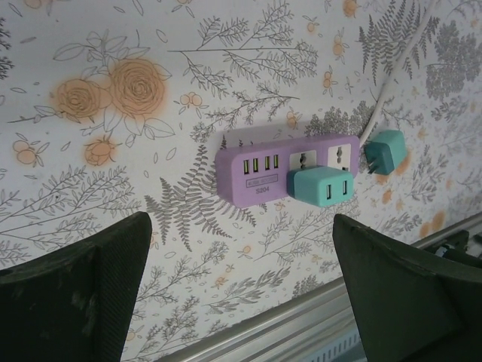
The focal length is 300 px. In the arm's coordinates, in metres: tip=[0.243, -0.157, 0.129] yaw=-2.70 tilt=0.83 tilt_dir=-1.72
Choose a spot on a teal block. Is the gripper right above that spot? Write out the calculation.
Teal block: pixel (320, 187)
Where the gripper would land: (168, 178)
Offset right in the image ≈ 0.102 m
Offset up in the image ≈ -0.005 m
Image right, in the arm's axes = (cos(yaw), sin(yaw)) = (cos(-2.70), sin(-2.70)) = (-0.904, -0.427)
Image up, in the arm's axes = (-sin(yaw), cos(yaw)) = (0.427, -0.904)
Move = offset right × image right + offset up × image up = 0.102 × (-0.904, -0.427) + (-0.005) × (0.427, -0.904) = (-0.094, -0.039) m
Goal = tip + move = (0.243, -0.157) + (-0.094, -0.039) = (0.149, -0.196) m
Distance to move = √((-0.094)² + (-0.039)²) = 0.102 m
Lined up (within 0.02 m)? 0.102 ≥ 0.02, so no
